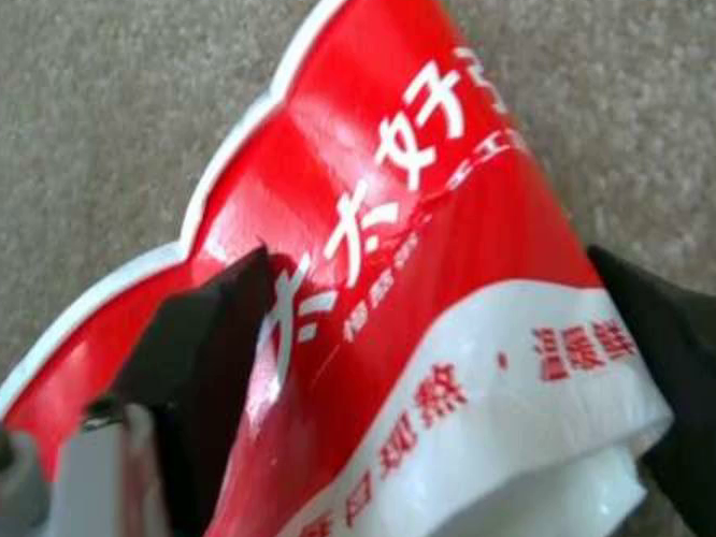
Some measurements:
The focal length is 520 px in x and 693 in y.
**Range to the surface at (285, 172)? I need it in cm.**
about 13.7 centimetres

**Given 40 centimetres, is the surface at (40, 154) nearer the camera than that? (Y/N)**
Y

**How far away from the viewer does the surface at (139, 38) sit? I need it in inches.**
about 6.9 inches

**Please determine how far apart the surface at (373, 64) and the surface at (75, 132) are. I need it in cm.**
about 10.8 centimetres

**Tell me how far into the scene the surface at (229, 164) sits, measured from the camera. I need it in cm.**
about 14.7 centimetres

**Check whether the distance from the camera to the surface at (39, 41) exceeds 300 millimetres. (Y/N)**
N

